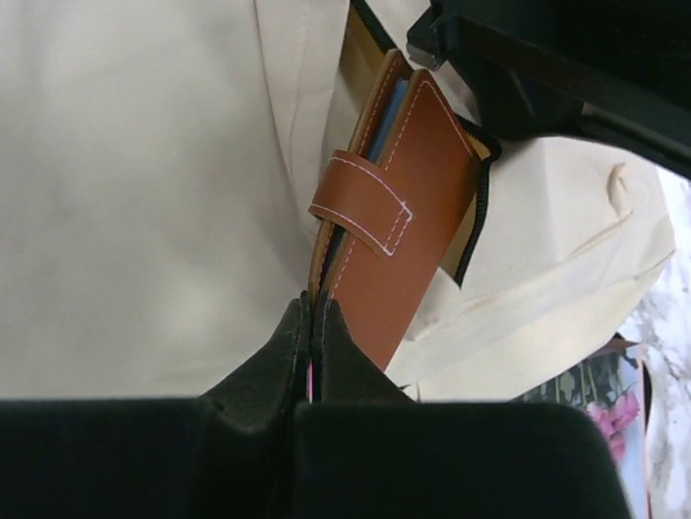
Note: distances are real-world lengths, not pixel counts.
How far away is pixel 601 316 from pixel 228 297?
0.768ft

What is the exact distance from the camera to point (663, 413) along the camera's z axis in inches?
17.93

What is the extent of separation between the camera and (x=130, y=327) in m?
0.207

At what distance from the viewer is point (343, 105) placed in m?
0.240

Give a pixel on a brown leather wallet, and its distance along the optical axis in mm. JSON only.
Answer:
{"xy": [392, 220], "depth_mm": 167}

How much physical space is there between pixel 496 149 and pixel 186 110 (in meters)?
0.130

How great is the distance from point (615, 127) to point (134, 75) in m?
0.173

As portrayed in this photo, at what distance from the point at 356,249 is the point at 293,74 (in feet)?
0.367

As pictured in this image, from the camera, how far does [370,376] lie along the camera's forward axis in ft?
0.291

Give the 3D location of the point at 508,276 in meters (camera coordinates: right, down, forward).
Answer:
(0.081, 0.009, 0.254)

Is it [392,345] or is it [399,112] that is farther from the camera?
[392,345]

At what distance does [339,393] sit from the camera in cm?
8.1

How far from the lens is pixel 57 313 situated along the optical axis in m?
0.190

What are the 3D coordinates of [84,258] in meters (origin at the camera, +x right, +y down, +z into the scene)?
(-0.102, 0.000, 0.194)

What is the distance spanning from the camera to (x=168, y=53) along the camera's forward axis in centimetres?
20.4

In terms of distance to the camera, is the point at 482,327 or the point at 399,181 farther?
the point at 482,327

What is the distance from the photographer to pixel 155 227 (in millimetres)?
211

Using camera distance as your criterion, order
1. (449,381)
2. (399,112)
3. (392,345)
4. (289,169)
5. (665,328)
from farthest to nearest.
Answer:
(665,328) > (449,381) > (289,169) > (392,345) > (399,112)
